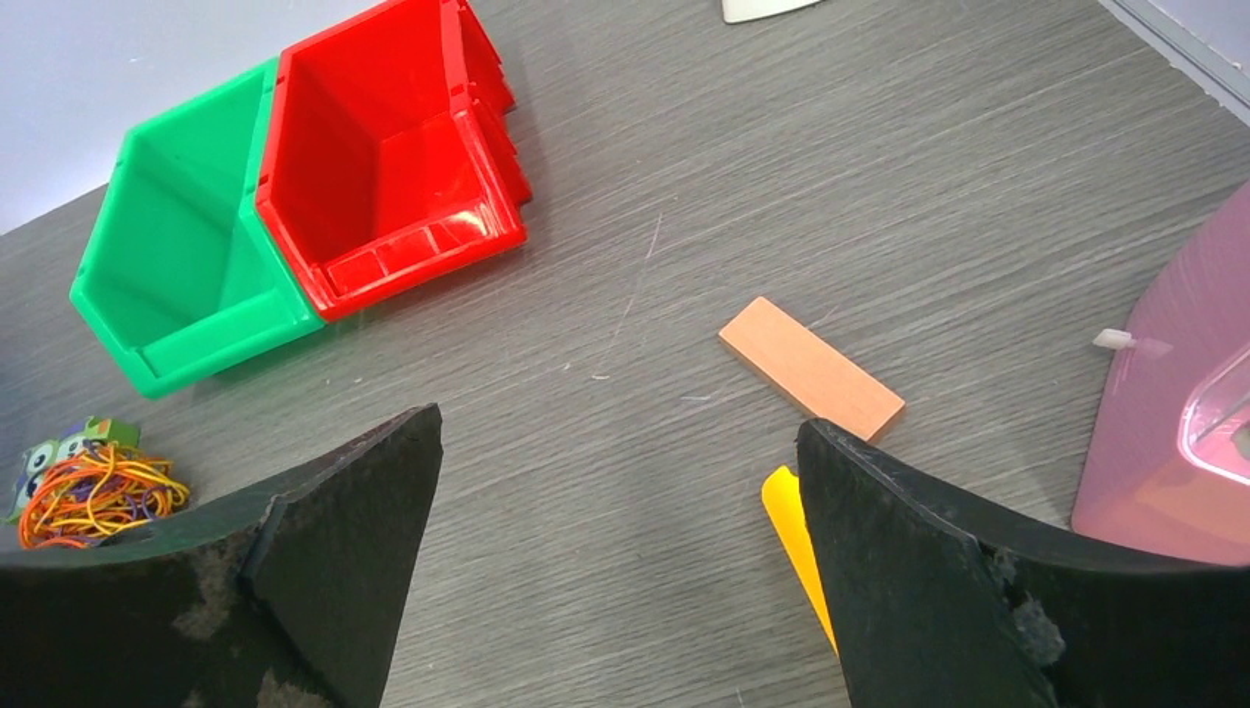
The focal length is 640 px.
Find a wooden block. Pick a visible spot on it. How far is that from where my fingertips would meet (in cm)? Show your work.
Where the fingertips would meet: pixel (615, 428), depth ≈ 14.9 cm
Wooden block: pixel (801, 365), depth ≈ 25.1 cm
Ahead = object depth − fingertip depth = 25.1 − 14.9 = 10.2 cm
Right of the fingertips ≈ 7.1 cm
Down from the fingertips ≈ -1.3 cm
Straight-line distance = √(ahead² + right² + down²) = √(10.2² + 7.1² + (-1.3)²) = 12.5 cm
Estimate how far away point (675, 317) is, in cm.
29.8
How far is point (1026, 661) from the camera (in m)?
0.065
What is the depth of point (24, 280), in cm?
53.5
